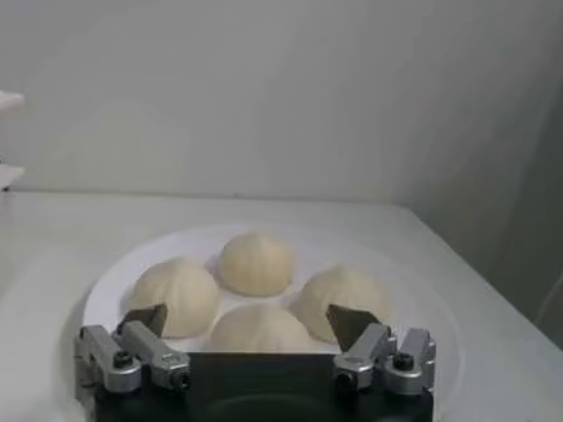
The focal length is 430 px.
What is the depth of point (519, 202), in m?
0.706
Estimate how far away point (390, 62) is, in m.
0.598
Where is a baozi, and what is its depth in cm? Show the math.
Location: (256, 263)
Edges: (216, 259), (292, 268)
Apparent span = √((292 - 216)² + (268 - 259)²) = 77 px
Real span ≈ 7.7 cm
Depth = focal length × real span / apparent span = 430 × 7.7 / 77 = 43.0 cm
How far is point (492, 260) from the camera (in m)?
0.753
